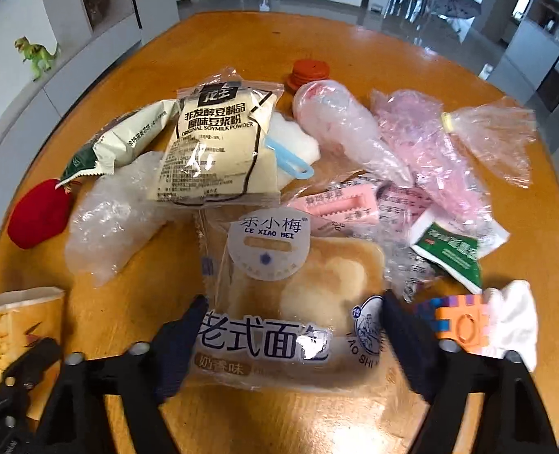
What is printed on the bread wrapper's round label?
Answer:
Chinese characters and "LE XIAO MEI"
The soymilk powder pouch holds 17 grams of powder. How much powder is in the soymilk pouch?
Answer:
17 grams
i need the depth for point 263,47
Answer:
0.258 metres
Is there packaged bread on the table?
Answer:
Yes, there is.
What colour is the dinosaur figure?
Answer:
The dinosaur figure is green.
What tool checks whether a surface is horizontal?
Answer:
A spirit level
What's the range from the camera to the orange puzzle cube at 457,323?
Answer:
0.100 metres
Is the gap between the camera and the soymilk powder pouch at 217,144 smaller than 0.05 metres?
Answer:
Nope
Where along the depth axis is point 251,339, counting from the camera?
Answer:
0.086 metres
